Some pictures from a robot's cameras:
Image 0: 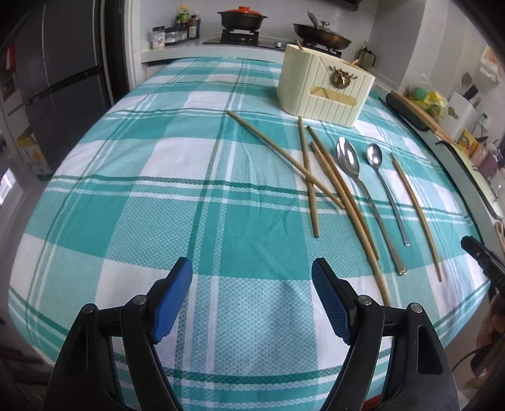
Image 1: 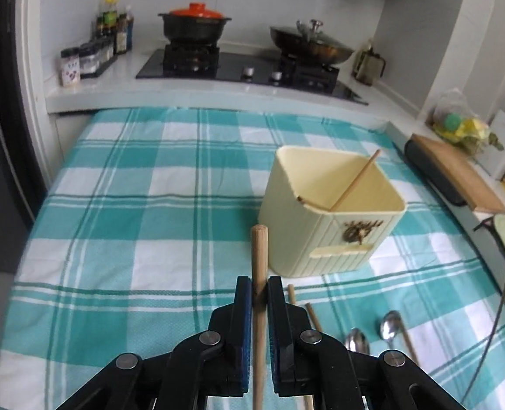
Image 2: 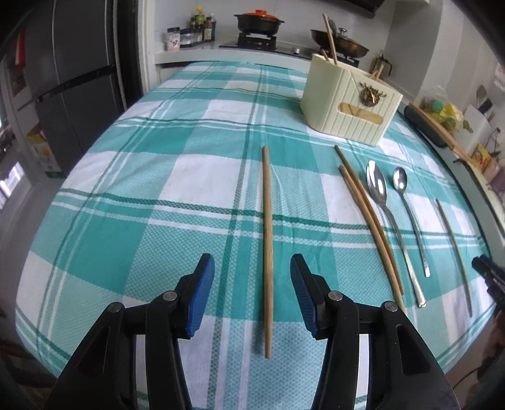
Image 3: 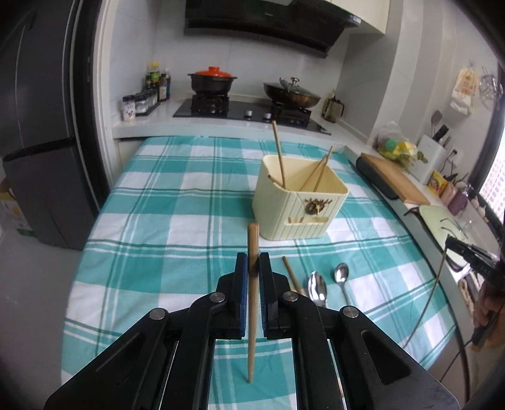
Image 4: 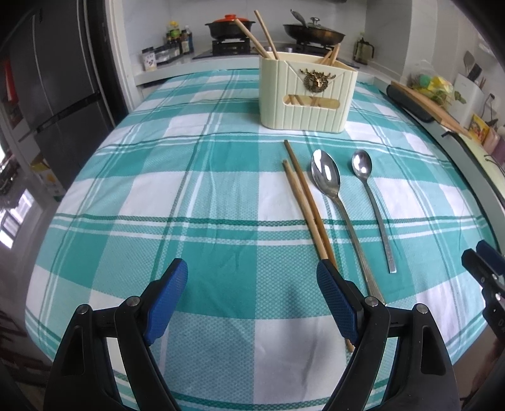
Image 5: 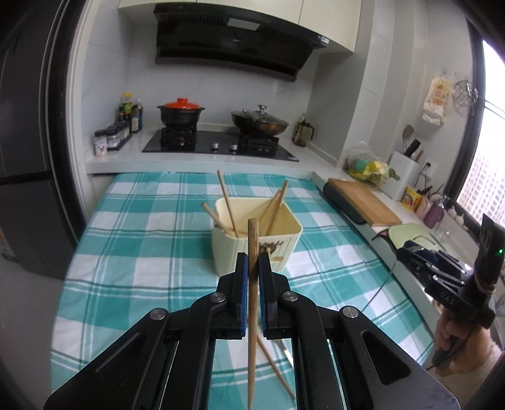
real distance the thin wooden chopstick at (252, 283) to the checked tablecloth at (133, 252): 15.3 inches
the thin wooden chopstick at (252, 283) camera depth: 4.3 inches
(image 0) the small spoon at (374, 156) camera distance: 10.1 inches
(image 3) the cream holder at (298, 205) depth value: 12.9 inches
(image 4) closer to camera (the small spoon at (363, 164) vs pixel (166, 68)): the small spoon at (363, 164)
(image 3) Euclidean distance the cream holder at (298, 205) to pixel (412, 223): 17.8 inches
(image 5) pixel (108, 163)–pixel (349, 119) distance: 46.3 inches
